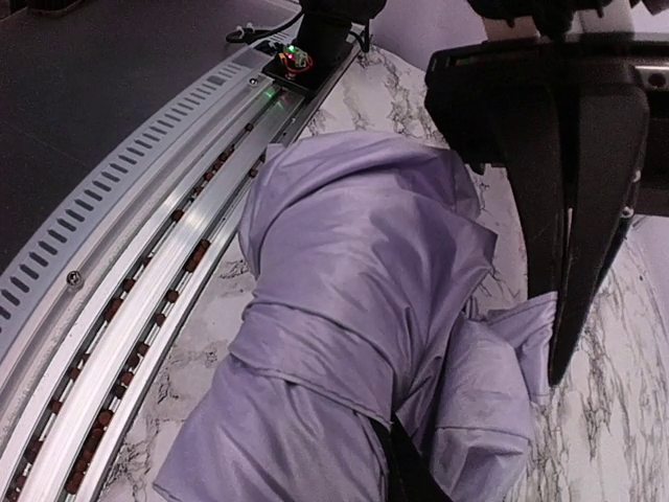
Is it the case that the metal rail at (x=157, y=241) is closer to the camera than the umbrella at (x=345, y=251)? no
i need the depth for point (x=222, y=234)
Answer in a sentence. The camera's distance to point (x=222, y=234) comes out to 0.248 metres.
camera to the fabric strap at (x=335, y=361) distance pls
Answer in a sentence. From the lens, the fabric strap at (x=335, y=361) is about 0.072 metres away.
